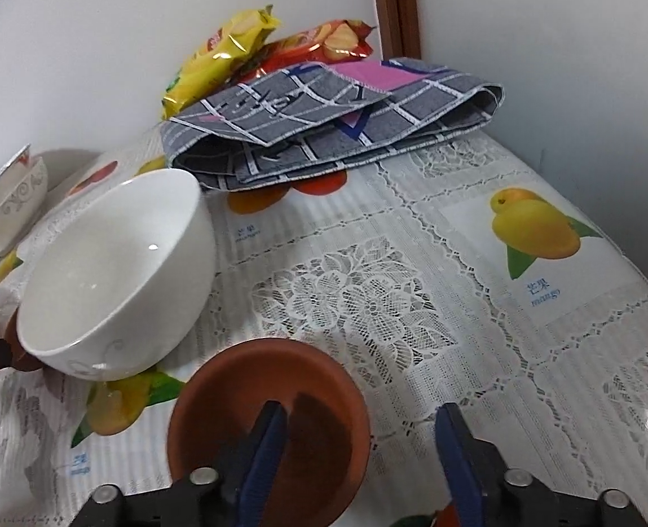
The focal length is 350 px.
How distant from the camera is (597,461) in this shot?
3.21 inches

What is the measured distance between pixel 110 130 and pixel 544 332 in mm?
625

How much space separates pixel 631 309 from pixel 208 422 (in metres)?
0.194

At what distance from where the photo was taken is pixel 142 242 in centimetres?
19.5

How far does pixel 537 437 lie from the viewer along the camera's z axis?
9.6 centimetres

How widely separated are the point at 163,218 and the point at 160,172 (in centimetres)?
2.7

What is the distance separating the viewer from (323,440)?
0.105 metres

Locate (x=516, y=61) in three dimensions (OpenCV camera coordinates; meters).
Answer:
(0.212, -0.251, 0.314)

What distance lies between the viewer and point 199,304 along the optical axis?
15.1 centimetres

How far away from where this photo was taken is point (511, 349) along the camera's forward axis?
0.122m

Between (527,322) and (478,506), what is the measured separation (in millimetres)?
92

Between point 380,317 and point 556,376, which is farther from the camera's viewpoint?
point 380,317

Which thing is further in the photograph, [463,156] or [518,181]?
[463,156]

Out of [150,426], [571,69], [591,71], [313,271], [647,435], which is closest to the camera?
[647,435]

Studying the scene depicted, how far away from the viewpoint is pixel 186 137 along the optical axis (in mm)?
203

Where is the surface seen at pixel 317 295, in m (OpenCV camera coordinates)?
(-0.003, 0.015, 0.166)

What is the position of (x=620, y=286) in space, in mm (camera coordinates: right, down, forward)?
(146, 4, 127)

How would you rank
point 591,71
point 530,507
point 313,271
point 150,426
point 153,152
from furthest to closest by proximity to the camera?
point 153,152 > point 591,71 > point 313,271 > point 150,426 > point 530,507

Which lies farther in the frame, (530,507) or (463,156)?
(463,156)

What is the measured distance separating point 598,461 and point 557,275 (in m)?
0.088

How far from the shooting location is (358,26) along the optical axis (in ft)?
1.214

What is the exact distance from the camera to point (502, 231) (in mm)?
165

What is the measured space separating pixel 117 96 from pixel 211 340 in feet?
1.665
